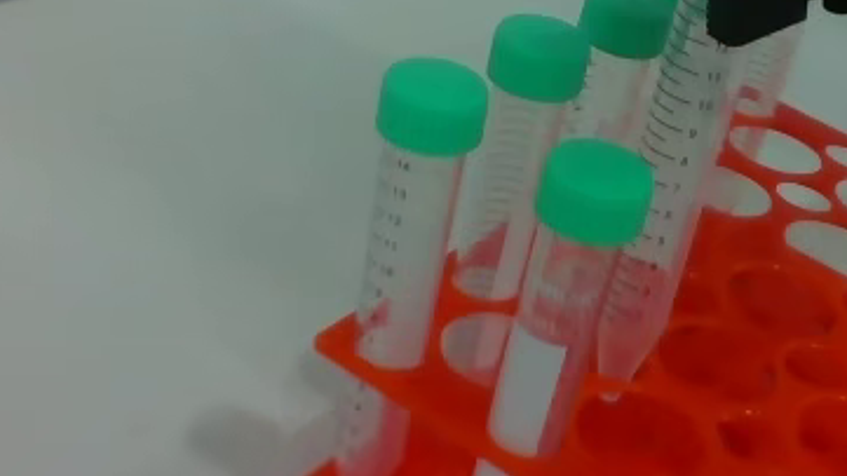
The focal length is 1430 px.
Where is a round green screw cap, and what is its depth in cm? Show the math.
Pixel: (432, 104)
Edge pixels: (382, 99), (484, 115)
Size in pixels = √((484 - 382)² + (115 - 99)²) = 103 px
True size ≈ 1.8 cm
Distance = focal length · true size / size in pixels = 1430 · 1.8 / 103 = 25.0 cm
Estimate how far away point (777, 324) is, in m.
0.350
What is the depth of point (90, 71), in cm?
44.4
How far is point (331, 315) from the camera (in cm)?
37.3
